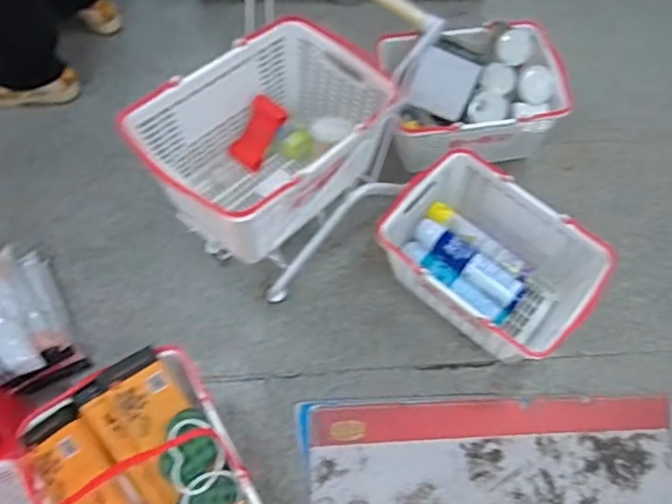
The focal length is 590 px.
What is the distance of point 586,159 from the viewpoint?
1.524 m

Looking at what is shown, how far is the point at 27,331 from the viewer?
1279mm

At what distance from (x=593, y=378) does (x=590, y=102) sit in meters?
0.790

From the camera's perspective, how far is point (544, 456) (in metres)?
1.235

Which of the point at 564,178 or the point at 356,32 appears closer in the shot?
the point at 564,178

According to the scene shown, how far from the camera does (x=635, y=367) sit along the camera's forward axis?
51.60 inches

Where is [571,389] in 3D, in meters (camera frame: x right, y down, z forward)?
(0.537, 0.312, 1.280)

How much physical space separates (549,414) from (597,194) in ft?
1.994

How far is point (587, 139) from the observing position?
1.538 m

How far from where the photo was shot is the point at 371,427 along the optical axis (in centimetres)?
128.4

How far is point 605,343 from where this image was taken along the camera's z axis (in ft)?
4.307

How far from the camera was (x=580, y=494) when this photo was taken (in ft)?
3.920

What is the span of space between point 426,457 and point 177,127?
84.1 centimetres

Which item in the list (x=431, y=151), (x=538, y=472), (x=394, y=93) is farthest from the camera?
(x=431, y=151)

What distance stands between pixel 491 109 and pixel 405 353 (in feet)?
1.973

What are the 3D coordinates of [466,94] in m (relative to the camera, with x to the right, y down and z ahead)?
(0.308, -0.367, 1.340)

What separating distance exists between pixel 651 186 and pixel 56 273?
1.499 metres

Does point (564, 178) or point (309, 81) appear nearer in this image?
point (309, 81)

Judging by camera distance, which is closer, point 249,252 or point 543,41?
point 249,252

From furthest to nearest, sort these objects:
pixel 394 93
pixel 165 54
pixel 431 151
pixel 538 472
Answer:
pixel 165 54 → pixel 431 151 → pixel 538 472 → pixel 394 93

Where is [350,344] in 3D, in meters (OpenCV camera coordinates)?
(0.039, 0.216, 1.369)

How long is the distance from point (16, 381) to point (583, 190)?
1391 mm

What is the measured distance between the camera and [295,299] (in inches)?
56.30
